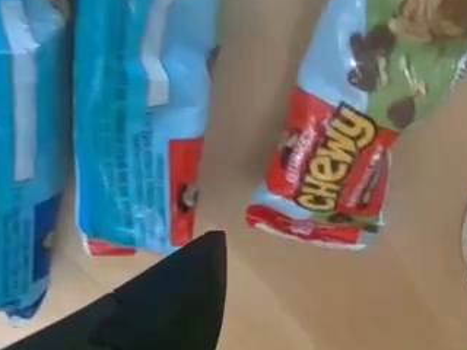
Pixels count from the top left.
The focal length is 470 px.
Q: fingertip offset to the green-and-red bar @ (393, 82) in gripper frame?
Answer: right 1.3 centimetres; up 3.7 centimetres; forward 2.2 centimetres
